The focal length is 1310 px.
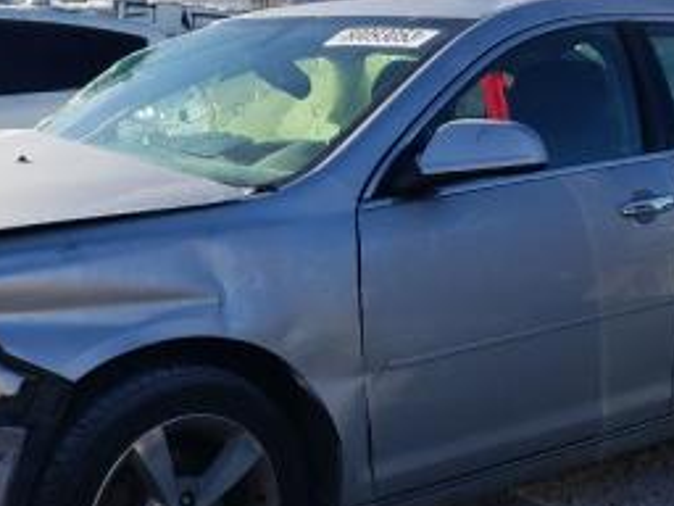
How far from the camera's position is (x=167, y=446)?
3.30m

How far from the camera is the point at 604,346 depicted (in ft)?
14.0

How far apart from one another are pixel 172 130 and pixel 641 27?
1.63 meters

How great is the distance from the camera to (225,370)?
3454 millimetres

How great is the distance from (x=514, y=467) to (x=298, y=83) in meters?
1.39

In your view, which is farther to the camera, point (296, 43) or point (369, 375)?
point (296, 43)

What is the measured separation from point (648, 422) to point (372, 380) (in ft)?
4.25

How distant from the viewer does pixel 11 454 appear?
3014mm

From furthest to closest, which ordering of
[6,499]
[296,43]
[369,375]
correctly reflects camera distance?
[296,43], [369,375], [6,499]

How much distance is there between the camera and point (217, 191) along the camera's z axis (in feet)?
11.9

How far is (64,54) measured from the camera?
28.1 ft

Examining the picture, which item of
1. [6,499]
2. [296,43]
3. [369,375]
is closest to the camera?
[6,499]

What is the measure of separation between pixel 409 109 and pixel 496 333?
712 millimetres

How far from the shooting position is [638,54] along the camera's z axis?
4545 mm

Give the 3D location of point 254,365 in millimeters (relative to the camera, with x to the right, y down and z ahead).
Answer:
(-226, 304, 3544)

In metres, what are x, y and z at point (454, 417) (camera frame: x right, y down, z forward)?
(0.35, 0.49, 3.90)

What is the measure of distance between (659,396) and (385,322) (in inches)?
51.1

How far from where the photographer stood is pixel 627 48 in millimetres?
4525

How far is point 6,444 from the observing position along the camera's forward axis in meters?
3.02

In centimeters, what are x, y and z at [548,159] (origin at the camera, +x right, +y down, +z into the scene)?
(66, -29, 419)

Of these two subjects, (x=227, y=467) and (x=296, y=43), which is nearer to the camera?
(x=227, y=467)

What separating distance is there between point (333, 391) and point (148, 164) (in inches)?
35.8
